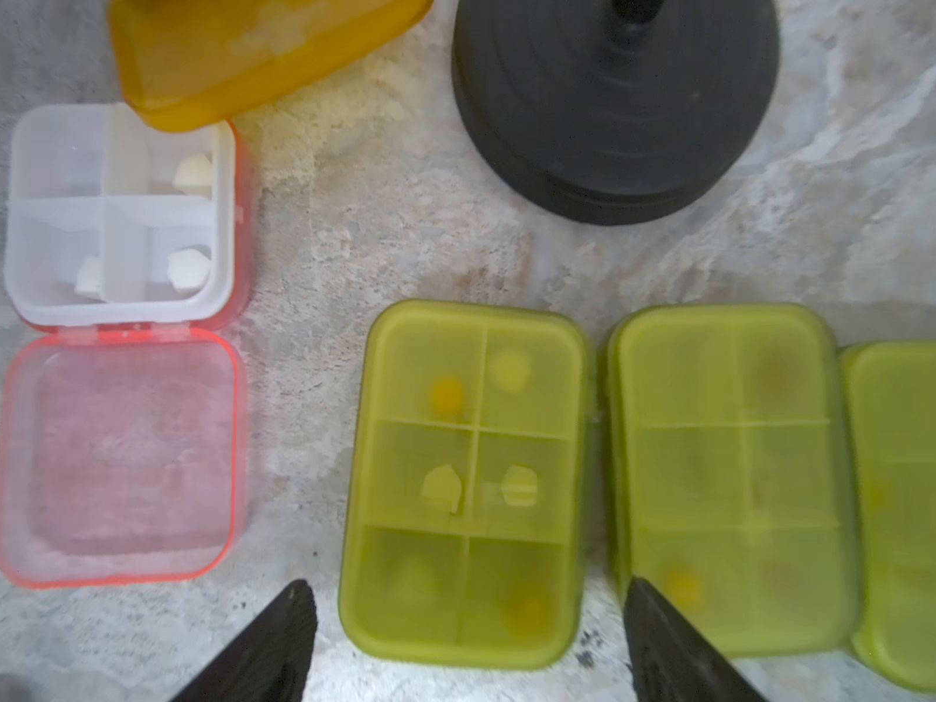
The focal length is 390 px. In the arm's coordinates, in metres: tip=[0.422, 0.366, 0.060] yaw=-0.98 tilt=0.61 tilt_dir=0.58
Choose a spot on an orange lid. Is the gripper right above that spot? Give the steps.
Orange lid: at (257, 56)
Going straight down, the gripper lands at: (464, 569)
Error right in the picture ~ -0.067 m
Error up in the picture ~ 0.146 m
Picture right, in the arm's axes = (cos(yaw), sin(yaw)) = (cos(-0.98), sin(-0.98)) = (0.557, -0.830)
Picture up, in the arm's axes = (-sin(yaw), cos(yaw)) = (0.830, 0.557)
Move = error right * picture right + error up * picture up = -0.067 * (0.557, -0.830) + 0.146 * (0.830, 0.557) = (0.084, 0.137) m
Goal = tip + move = (0.422, 0.366) + (0.084, 0.137) = (0.506, 0.503) m
Distance to move = sqrt(0.084**2 + 0.137**2) = 0.161 m
Lined up (within 0.02 m)? 0.161 >= 0.02, so no
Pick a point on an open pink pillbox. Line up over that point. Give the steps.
Open pink pillbox: at (119, 454)
Going straight down, the gripper lands at: (464, 569)
Error right in the picture ~ -0.117 m
Error up in the picture ~ 0.029 m
Picture right, in the arm's axes = (cos(yaw), sin(yaw)) = (cos(-0.98), sin(-0.98)) = (0.557, -0.830)
Picture up, in the arm's axes = (-sin(yaw), cos(yaw)) = (0.830, 0.557)
Move = error right * picture right + error up * picture up = -0.117 * (0.557, -0.830) + 0.029 * (0.830, 0.557) = (-0.041, 0.113) m
Goal = tip + move = (0.422, 0.366) + (-0.041, 0.113) = (0.381, 0.479) m
Distance to move = sqrt((-0.041)**2 + 0.113**2) = 0.120 m
Already lined up (within 0.02 m)? 0.120 >= 0.02, so no
